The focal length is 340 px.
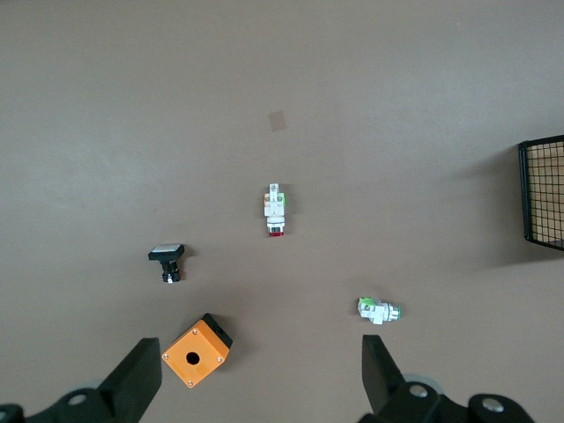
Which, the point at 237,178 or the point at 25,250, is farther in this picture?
the point at 25,250

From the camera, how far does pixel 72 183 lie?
1.892 ft

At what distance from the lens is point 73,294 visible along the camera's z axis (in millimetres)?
598

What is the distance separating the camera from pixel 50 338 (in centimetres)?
61.0

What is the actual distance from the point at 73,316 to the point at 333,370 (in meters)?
0.468

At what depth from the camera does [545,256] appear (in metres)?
0.539

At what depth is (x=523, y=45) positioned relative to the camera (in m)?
0.509

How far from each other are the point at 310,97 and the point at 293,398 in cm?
50.9

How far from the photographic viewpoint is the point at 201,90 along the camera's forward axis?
54.7 cm

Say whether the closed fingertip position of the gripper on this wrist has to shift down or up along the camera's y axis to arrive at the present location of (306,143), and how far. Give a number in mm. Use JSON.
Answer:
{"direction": "up", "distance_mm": 177}

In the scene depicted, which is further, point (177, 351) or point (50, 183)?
point (50, 183)

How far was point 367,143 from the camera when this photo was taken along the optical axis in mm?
539

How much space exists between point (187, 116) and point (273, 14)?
20.9 centimetres

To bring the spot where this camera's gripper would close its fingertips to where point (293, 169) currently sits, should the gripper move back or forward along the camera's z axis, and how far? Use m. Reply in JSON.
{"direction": "forward", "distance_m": 0.387}

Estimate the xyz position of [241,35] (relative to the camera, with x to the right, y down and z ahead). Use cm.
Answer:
(-6.9, -28.2, 53.4)

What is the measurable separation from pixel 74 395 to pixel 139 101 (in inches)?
21.25

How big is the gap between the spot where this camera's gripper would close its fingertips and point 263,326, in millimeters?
437

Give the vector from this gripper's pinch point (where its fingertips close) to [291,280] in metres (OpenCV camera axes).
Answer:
(0.021, 0.047, 0.406)

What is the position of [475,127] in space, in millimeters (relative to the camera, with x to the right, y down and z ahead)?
(296, -137, 526)

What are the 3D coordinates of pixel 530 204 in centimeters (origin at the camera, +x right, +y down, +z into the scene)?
(37.9, -1.7, 52.3)

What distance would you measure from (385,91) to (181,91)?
12.78 inches

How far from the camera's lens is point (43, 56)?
0.557 metres

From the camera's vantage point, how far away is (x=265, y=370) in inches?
23.22

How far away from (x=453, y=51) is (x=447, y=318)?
422 millimetres

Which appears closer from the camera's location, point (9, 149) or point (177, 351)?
point (177, 351)
